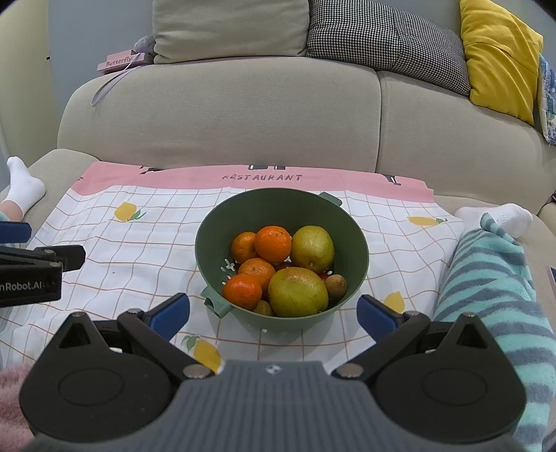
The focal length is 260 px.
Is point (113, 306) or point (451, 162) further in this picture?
point (451, 162)

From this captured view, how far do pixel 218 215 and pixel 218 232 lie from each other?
0.021 metres

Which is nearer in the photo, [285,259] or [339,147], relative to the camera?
[285,259]

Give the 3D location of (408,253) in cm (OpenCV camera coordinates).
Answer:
(21.3, 3.3, 37.8)

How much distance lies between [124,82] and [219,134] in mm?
344

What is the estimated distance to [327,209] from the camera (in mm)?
350

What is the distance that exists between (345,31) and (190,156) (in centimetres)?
51.4

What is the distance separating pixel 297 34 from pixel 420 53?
330 millimetres

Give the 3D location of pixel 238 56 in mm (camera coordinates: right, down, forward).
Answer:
(-95, -456, 559)

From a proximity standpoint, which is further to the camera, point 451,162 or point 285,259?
point 451,162

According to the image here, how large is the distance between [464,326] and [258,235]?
274 millimetres

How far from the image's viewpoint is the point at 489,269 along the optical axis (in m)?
0.238

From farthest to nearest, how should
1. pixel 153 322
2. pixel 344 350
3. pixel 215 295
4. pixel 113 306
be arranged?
pixel 113 306 → pixel 344 350 → pixel 215 295 → pixel 153 322

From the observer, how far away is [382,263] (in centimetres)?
36.5

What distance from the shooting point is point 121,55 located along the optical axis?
0.583 meters

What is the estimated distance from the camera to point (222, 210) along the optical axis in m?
0.329

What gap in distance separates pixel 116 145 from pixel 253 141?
395 millimetres

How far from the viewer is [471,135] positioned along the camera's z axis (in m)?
0.537

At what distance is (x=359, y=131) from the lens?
570mm

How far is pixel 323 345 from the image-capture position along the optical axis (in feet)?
0.896

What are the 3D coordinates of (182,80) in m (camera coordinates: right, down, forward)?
(-0.235, -0.387, 0.549)

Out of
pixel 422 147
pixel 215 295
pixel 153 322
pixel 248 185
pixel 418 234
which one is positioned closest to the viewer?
pixel 153 322

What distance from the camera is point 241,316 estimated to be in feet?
0.798
